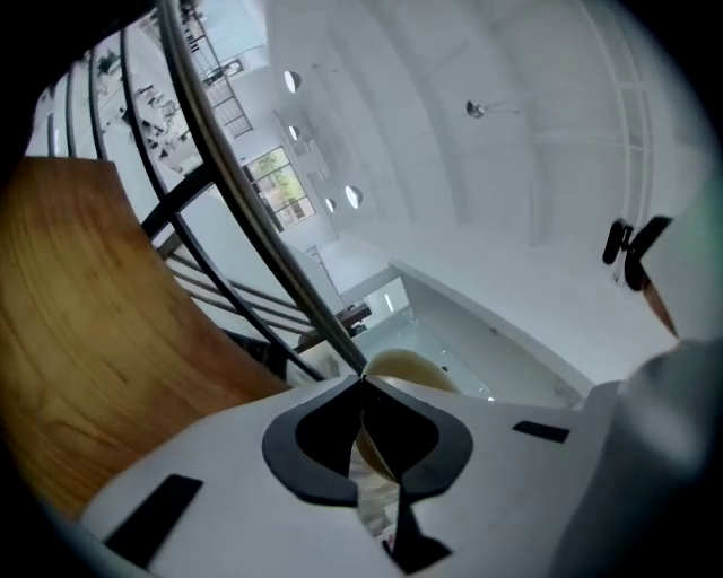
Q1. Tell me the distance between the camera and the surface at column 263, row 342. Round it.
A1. From where the picture was taken, the surface at column 263, row 342 is about 2.0 metres away.

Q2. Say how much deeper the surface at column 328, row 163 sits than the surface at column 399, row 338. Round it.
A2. The depth gap between the surface at column 399, row 338 and the farther surface at column 328, row 163 is 1.1 metres.

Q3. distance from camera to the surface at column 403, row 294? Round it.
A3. The distance from the camera to the surface at column 403, row 294 is 4.3 metres.

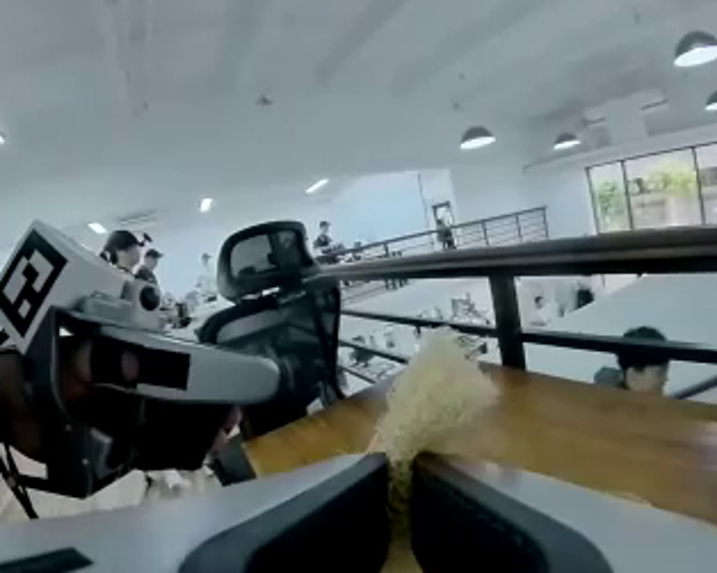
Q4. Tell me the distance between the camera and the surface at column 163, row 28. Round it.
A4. From where the picture was taken, the surface at column 163, row 28 is about 2.7 metres away.

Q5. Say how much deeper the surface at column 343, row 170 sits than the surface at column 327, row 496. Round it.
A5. The depth gap between the surface at column 327, row 496 and the farther surface at column 343, row 170 is 5.2 metres.

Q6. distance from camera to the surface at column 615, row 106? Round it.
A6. The distance from the camera to the surface at column 615, row 106 is 4.7 metres.

